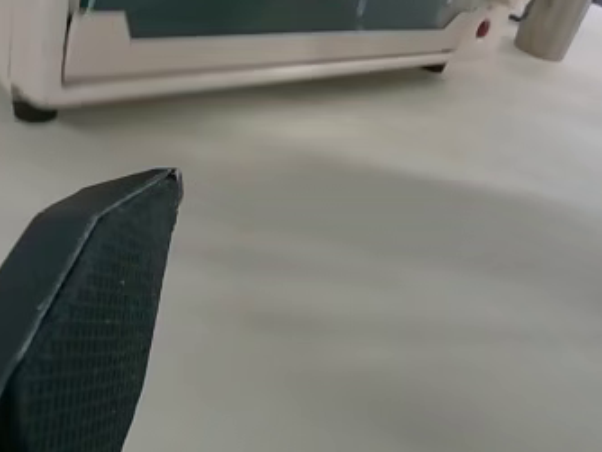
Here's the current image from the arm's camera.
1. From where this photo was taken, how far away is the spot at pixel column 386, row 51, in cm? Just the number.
40.3
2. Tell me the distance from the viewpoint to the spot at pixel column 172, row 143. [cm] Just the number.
30.8
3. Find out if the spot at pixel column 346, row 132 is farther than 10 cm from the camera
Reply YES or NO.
YES
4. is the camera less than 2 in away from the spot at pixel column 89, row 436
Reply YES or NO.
NO
